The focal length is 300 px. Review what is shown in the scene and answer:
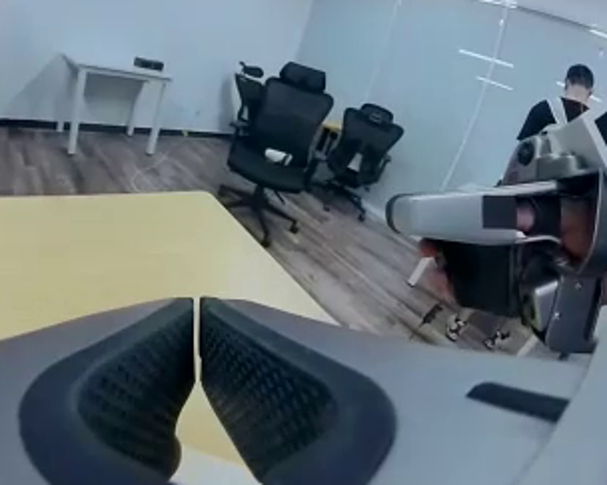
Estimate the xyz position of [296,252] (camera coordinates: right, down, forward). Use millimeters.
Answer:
(-48, 73, 2277)

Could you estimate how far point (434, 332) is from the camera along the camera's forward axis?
7.106ft

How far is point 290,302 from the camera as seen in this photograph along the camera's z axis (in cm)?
50.4

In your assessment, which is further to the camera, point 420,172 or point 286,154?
point 420,172

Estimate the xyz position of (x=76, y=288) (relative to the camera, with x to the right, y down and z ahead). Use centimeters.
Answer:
(-27.5, 7.5, 32.1)

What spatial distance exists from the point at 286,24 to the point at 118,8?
2.477 meters

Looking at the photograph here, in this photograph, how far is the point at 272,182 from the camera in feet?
6.416

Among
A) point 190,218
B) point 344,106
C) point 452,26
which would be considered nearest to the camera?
point 190,218

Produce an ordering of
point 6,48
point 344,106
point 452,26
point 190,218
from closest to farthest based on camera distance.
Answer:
point 190,218 < point 6,48 < point 452,26 < point 344,106

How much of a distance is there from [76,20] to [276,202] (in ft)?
8.394

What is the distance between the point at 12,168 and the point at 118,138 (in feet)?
4.302

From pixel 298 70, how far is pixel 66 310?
2435mm

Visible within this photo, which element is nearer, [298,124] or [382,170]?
[298,124]

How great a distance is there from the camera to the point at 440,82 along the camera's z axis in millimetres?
3136

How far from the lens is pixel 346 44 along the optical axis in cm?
356.5

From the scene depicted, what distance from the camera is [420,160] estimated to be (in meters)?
3.433

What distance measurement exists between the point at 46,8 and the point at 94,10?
0.465m

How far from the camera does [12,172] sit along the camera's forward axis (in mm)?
1407

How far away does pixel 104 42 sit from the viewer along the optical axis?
2.016 meters

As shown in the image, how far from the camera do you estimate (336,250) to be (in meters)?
2.568

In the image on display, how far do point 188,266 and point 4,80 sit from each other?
2881 millimetres

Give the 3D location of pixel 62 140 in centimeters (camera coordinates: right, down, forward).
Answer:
(-214.1, -83.5, 204.7)

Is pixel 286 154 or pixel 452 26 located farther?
pixel 452 26
